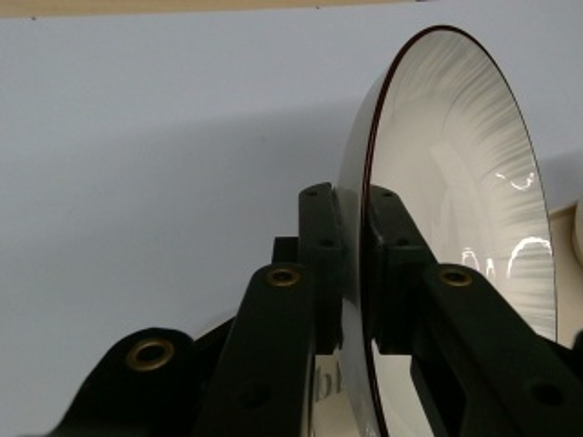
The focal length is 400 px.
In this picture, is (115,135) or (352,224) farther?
(115,135)

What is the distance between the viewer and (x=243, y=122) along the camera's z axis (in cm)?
26.3

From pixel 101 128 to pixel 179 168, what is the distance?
52 mm

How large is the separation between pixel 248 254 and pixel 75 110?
0.442ft

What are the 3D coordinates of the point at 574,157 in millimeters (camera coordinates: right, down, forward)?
(251, -54, 332)

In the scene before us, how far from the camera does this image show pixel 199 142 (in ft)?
0.828

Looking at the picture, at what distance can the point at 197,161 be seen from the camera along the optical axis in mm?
249

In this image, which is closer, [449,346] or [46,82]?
[449,346]

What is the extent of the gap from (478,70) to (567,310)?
210 millimetres

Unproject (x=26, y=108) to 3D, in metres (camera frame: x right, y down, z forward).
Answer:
(-0.152, -0.064, 0.238)

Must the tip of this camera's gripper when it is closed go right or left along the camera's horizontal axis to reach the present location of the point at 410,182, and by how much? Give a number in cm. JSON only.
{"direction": "right", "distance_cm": 3.5}

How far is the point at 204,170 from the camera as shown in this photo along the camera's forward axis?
0.248 meters

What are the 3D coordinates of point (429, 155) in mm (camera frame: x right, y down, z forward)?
(62, -28, 174)

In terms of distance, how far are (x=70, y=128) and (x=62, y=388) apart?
0.469 ft

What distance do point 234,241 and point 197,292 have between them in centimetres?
3.6

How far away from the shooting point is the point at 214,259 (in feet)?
0.762

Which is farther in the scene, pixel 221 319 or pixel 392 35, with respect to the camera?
pixel 392 35

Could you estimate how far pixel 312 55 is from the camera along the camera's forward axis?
298 millimetres

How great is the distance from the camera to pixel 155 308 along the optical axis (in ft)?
0.711

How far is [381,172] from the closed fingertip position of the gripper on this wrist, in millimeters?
59

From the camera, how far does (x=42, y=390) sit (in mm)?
193

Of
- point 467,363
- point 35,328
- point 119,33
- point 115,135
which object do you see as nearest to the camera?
point 467,363

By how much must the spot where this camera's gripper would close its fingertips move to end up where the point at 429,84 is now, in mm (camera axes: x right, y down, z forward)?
(40, -58, 51)

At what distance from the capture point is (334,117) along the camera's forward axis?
0.284 meters

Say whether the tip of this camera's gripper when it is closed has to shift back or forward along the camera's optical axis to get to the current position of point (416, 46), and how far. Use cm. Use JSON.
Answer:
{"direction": "forward", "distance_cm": 3.2}

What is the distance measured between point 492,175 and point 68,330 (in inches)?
8.78

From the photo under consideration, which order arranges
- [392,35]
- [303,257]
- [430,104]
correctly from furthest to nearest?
[392,35] > [430,104] > [303,257]
